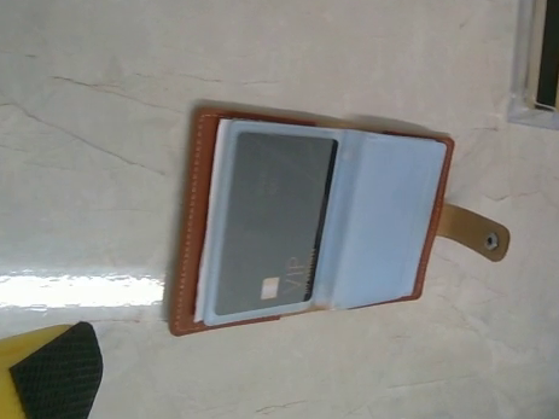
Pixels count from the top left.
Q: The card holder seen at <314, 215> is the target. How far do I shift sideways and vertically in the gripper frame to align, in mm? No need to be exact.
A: left: 7, down: 49
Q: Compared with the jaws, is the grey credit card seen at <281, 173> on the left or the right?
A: left
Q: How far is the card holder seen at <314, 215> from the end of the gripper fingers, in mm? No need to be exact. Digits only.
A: 141
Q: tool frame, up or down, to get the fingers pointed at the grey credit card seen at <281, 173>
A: down
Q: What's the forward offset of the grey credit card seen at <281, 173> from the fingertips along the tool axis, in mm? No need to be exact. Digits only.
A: 126
